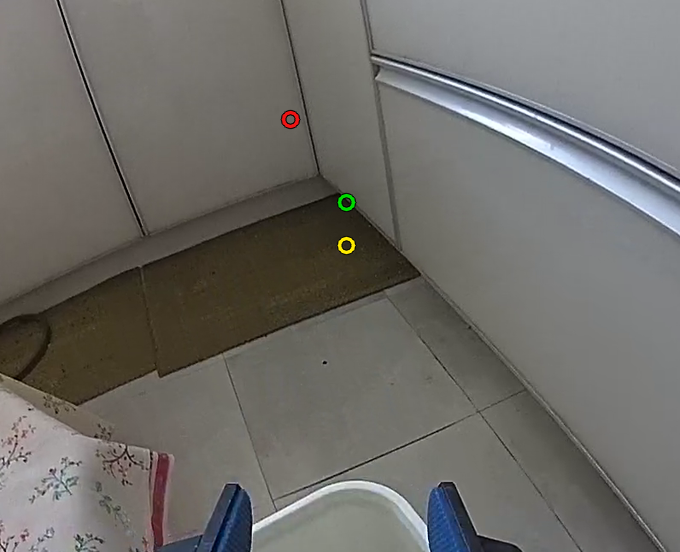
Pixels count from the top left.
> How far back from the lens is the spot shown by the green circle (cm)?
119.6
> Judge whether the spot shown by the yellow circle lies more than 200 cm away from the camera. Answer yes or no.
no
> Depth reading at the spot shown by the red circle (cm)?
107.5
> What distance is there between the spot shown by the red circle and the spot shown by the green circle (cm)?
23.5
